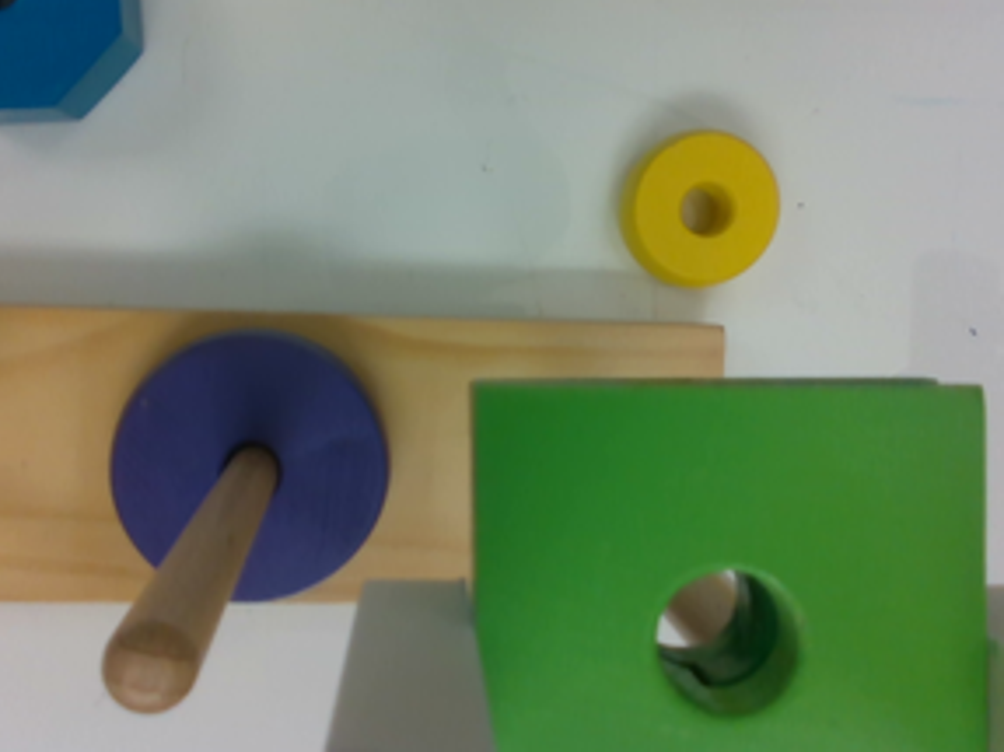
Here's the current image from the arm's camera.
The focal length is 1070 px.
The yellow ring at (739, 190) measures 5 cm across.
